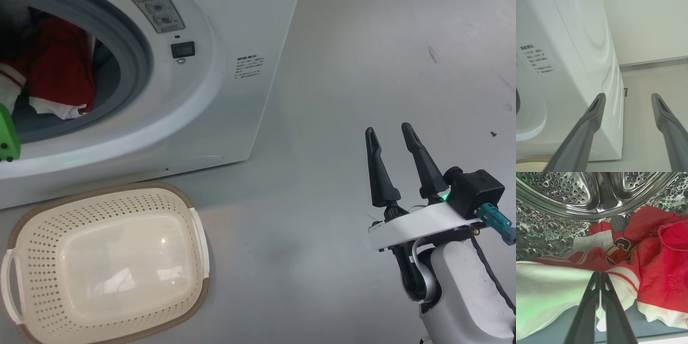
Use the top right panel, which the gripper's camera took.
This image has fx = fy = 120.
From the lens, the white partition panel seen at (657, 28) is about seventy-one centimetres away.
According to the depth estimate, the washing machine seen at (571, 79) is twenty-two centimetres from the camera.
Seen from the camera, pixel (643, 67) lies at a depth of ninety-eight centimetres.
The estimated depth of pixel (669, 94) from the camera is sixty-six centimetres.
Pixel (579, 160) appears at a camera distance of six centimetres.
